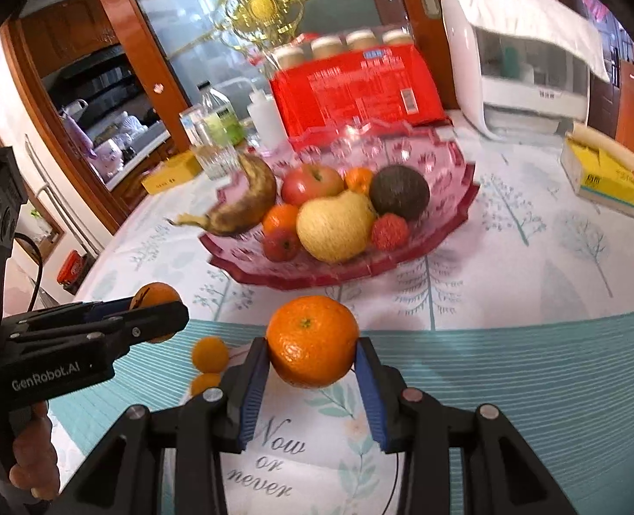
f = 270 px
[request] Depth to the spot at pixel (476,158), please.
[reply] 32.3 centimetres
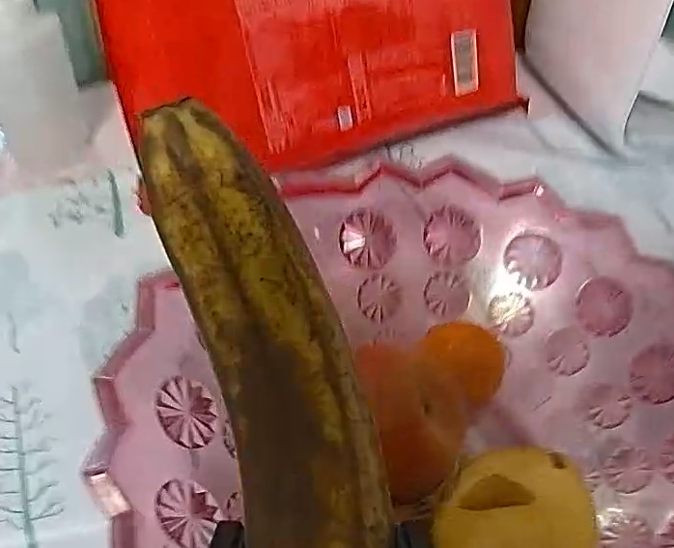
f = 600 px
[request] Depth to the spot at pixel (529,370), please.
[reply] 28.4 centimetres
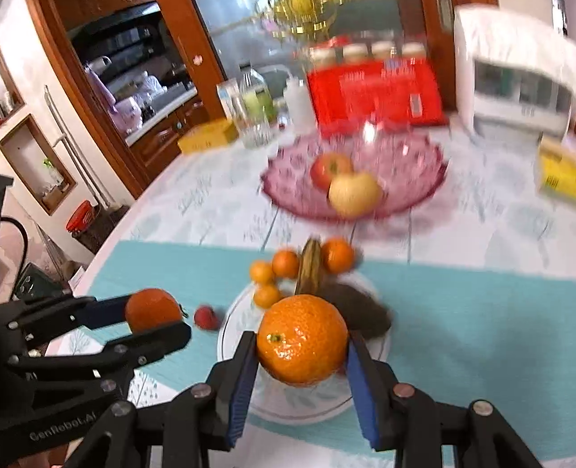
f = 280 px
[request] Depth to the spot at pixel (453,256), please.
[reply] 30.2 centimetres
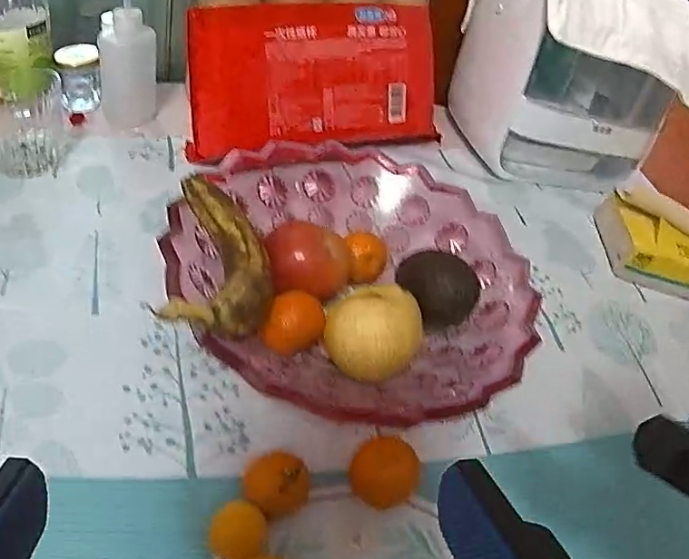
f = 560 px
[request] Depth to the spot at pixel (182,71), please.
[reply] 67.6 centimetres
